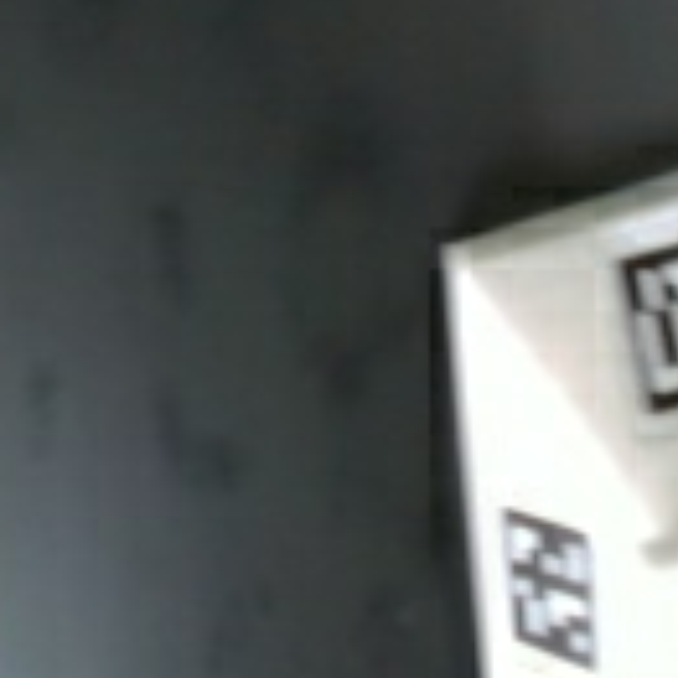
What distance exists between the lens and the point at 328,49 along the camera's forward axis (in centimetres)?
18.0

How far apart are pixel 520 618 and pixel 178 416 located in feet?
0.287

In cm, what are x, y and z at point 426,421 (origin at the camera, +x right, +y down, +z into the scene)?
(2.1, 1.1, 20.0)

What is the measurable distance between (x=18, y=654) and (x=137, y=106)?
8.4cm

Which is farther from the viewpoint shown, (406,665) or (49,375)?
(406,665)

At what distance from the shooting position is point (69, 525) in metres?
0.195

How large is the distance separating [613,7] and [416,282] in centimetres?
5.5

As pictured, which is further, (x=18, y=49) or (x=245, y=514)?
(x=245, y=514)

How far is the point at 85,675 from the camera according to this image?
203 millimetres

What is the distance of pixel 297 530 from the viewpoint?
20.2 centimetres

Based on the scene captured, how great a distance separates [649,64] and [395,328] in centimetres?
6.5

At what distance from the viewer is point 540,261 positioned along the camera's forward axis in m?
0.189

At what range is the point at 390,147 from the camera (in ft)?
0.609

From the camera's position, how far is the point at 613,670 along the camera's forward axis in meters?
0.208

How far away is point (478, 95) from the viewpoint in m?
0.186

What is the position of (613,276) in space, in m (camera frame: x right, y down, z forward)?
(0.061, -0.008, 0.190)

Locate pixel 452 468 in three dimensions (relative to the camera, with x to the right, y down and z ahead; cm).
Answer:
(2.7, 1.8, 20.3)

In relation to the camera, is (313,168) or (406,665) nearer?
(313,168)

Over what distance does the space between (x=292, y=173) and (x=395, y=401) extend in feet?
0.132

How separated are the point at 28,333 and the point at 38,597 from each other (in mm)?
39

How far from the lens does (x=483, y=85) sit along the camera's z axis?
0.185 meters
